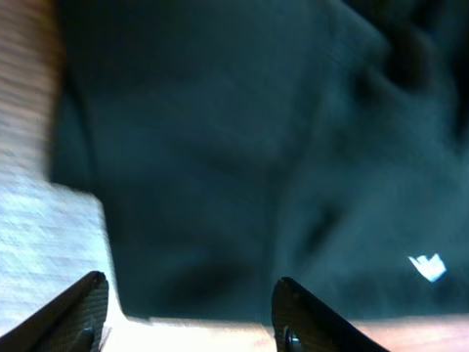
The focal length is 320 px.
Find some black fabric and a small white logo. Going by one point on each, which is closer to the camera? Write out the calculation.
Black fabric: at (281, 130), depth ≈ 12.2 cm
Small white logo: at (431, 267), depth ≈ 19.5 cm
Depths: 12.2 < 19.5
Closer: black fabric
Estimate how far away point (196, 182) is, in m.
0.12
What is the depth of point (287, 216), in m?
0.14
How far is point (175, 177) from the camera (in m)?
0.12
